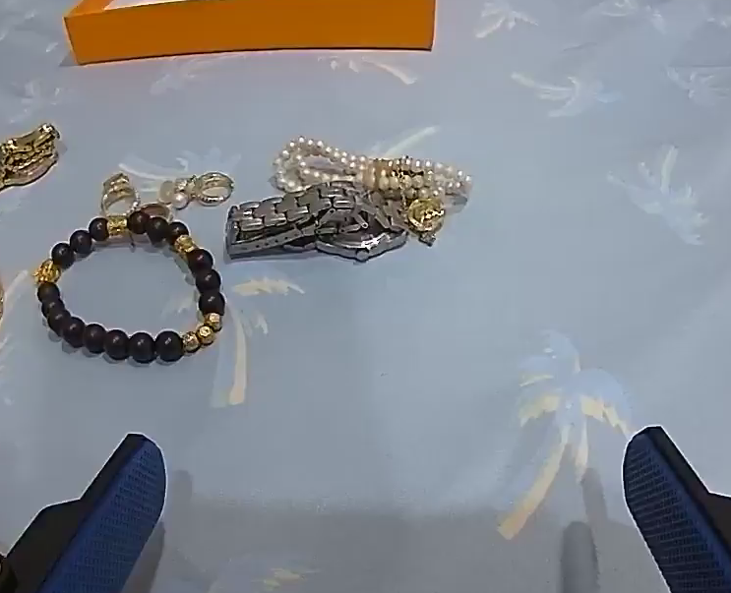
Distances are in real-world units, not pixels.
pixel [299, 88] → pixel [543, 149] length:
11.5cm
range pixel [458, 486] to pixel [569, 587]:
3.6cm
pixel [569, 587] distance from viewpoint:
11.9cm
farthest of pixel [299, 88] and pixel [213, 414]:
pixel [299, 88]
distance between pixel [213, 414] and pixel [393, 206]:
8.9cm
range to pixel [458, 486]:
13.9cm
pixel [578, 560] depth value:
12.4cm
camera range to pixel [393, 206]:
19.9cm
